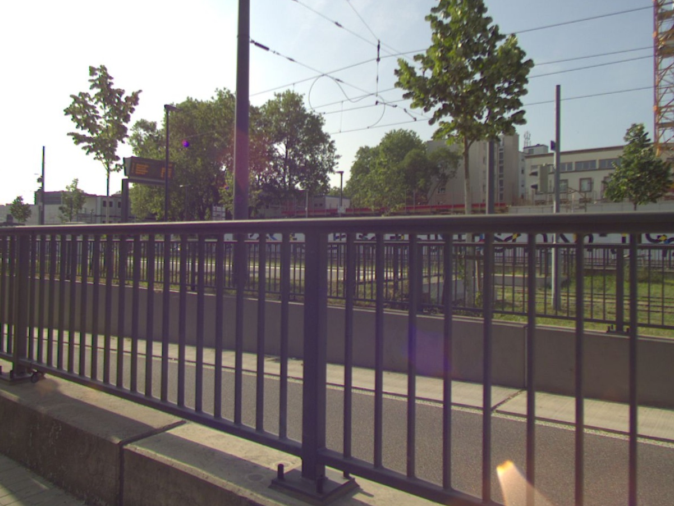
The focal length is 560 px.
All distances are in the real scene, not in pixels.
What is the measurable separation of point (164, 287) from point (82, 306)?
107 inches

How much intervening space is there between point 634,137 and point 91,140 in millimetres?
19135

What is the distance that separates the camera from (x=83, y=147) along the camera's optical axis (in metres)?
14.3

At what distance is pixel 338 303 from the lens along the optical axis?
9.31 meters

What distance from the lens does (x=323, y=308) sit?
29.0ft

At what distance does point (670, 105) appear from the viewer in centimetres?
4073

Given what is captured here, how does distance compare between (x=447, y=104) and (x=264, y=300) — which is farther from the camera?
(x=264, y=300)

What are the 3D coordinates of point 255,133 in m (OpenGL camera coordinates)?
(-9.44, 13.33, -63.52)

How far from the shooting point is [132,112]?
50.0 ft

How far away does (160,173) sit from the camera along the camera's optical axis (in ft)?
56.6

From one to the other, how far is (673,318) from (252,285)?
8.14 m

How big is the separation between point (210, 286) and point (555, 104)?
7904mm

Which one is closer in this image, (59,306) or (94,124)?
(59,306)

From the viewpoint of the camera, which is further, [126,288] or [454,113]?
[126,288]

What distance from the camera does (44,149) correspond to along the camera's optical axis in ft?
156

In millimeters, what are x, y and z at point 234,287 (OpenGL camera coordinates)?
(-2205, -716, -11789)

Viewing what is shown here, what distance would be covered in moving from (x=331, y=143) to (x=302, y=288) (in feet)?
216

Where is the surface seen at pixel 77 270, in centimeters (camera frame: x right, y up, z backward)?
(-780, -54, -1607)

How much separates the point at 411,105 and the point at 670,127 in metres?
38.4

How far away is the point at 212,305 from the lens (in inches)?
408

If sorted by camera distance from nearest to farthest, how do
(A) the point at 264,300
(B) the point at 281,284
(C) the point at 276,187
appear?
(A) the point at 264,300
(B) the point at 281,284
(C) the point at 276,187

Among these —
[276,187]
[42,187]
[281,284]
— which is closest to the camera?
[281,284]

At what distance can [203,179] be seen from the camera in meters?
58.9
